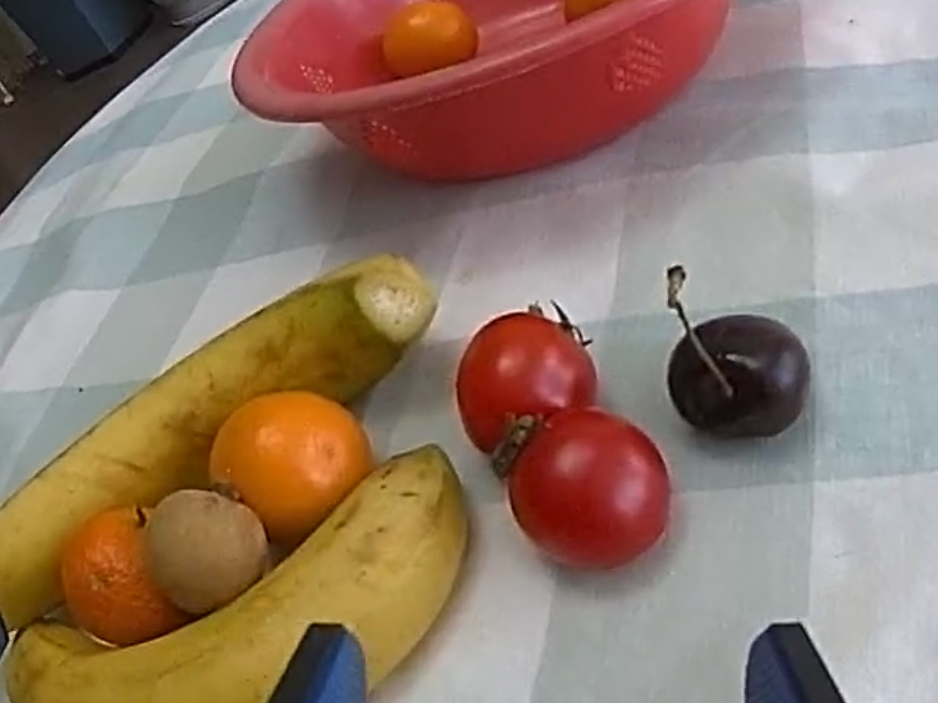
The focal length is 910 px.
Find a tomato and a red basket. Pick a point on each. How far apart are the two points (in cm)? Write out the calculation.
Tomato: pixel (590, 479), depth ≈ 16.9 cm
Red basket: pixel (549, 86), depth ≈ 22.9 cm
Difference across the image ≈ 9.9 cm
Depth difference = 22.9 − 16.9 = 6.0 cm
Straight-line distance = √(difference across the image² + depth difference²) = √(9.9² + 6.0²) = 11.6 cm
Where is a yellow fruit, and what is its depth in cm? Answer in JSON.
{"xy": [378, 572], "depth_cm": 17.3}
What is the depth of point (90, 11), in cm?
209.6
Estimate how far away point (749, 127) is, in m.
0.254
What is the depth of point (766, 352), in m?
0.176
